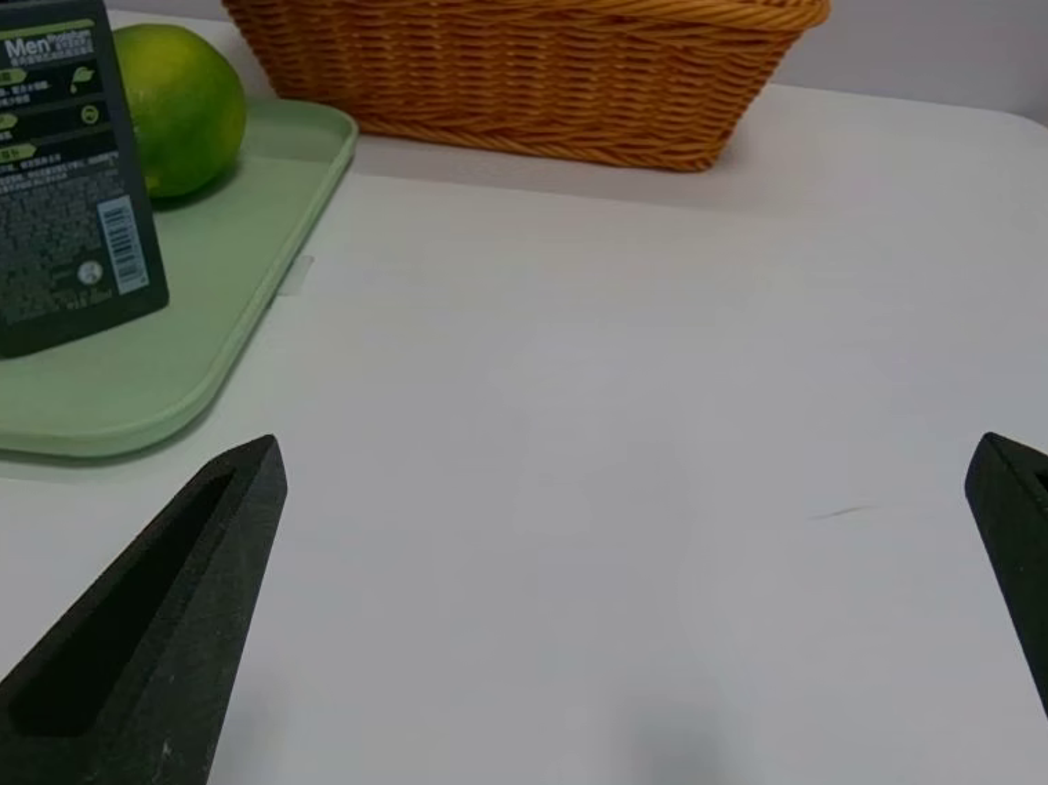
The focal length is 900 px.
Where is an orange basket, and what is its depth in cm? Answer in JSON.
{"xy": [602, 80], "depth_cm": 41.1}
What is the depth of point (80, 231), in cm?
28.1
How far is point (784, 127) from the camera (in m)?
0.508
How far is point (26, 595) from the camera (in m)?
0.220
